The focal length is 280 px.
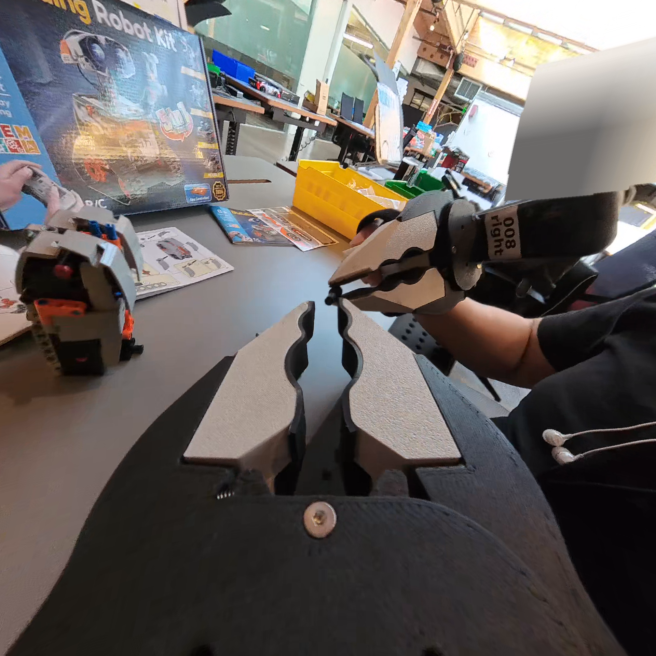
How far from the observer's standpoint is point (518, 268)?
1021 millimetres

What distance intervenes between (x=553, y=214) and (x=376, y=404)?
19.5cm

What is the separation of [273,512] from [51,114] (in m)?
0.445

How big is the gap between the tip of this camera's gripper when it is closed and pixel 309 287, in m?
0.295

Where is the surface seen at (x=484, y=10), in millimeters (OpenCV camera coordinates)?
(2537, -5148, 4457)

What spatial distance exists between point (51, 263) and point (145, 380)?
0.113 metres

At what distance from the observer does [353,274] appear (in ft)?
0.536

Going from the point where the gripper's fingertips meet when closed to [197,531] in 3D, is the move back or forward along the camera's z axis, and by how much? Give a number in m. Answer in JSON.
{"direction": "back", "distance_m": 0.104}

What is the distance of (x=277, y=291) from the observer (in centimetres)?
40.4

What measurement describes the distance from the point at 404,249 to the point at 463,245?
0.231ft

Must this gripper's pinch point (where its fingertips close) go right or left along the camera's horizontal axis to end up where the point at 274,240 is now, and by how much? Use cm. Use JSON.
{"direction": "left", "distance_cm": 10.1}

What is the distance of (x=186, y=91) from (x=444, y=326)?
1.650 ft

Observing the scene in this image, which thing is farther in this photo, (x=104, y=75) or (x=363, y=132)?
(x=363, y=132)

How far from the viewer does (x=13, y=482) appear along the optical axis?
6.48 inches

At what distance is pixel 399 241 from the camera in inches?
7.15

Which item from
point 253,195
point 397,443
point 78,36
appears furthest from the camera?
point 253,195

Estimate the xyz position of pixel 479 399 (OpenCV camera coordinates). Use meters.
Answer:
(0.284, 0.135, 0.518)

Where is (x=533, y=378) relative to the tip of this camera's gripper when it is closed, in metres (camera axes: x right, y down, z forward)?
(0.270, 0.080, 0.208)

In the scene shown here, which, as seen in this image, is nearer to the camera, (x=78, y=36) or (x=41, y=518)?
(x=41, y=518)

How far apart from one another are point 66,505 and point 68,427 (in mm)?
53

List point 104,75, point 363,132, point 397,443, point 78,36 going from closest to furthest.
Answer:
1. point 397,443
2. point 78,36
3. point 104,75
4. point 363,132

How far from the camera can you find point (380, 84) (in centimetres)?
124.8

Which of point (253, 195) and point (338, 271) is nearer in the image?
point (338, 271)

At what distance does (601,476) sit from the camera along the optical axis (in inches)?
7.53

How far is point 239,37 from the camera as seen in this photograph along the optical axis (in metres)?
4.035

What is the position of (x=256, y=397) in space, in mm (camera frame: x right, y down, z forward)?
(-21, 20, 80)

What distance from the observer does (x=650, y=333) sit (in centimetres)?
24.9
